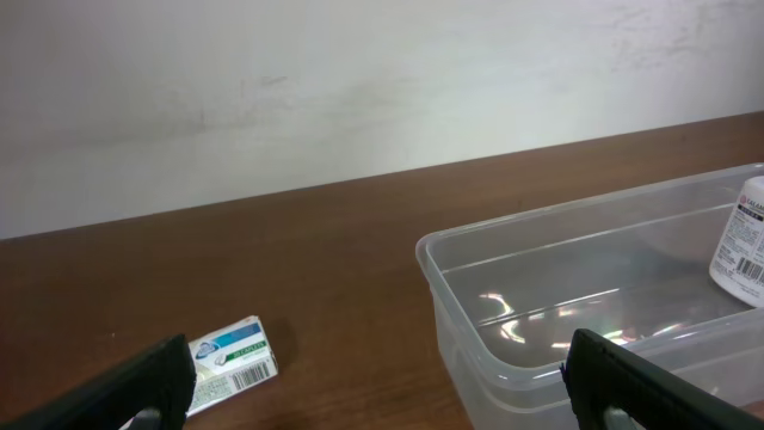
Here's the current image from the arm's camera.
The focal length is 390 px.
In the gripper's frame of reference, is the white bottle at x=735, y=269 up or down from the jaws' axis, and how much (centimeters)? Go 10.8 centimeters down.
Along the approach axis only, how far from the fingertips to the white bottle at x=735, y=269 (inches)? Around 7.8 inches forward.
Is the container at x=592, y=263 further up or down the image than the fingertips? The container at x=592, y=263 is further up in the image.
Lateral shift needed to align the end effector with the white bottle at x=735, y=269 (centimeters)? Something like 29.3 centimeters to the right.
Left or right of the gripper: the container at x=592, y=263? Right, judging by the image.
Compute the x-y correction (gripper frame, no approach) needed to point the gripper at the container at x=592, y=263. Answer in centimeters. Move 17.6 centimeters to the right and 10.6 centimeters down.
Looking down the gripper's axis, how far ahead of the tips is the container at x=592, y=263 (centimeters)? Roughly 20.3 centimeters ahead of the tips.
